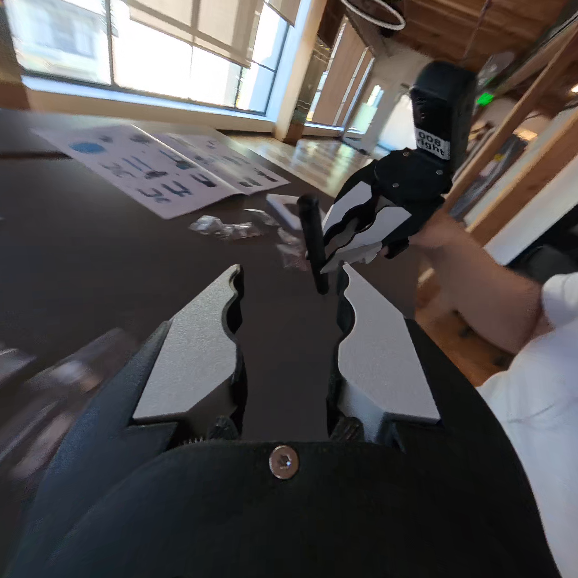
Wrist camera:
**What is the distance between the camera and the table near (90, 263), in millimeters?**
262 mm

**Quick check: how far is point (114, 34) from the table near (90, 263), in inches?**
167.6 in

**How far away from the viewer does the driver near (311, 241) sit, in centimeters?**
20.9 cm

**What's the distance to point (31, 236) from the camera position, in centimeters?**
25.9 cm

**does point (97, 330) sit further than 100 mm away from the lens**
yes

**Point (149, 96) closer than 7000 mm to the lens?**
yes

